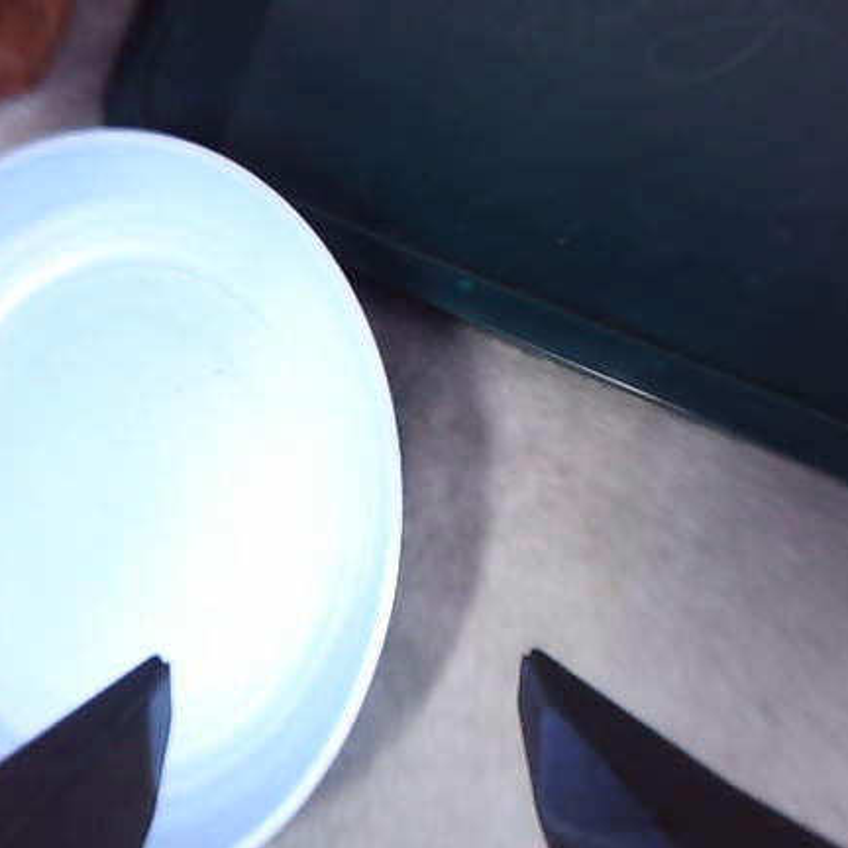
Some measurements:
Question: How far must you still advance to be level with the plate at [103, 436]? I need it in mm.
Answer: 140 millimetres

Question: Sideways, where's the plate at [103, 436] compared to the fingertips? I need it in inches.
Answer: left: 2.8 inches

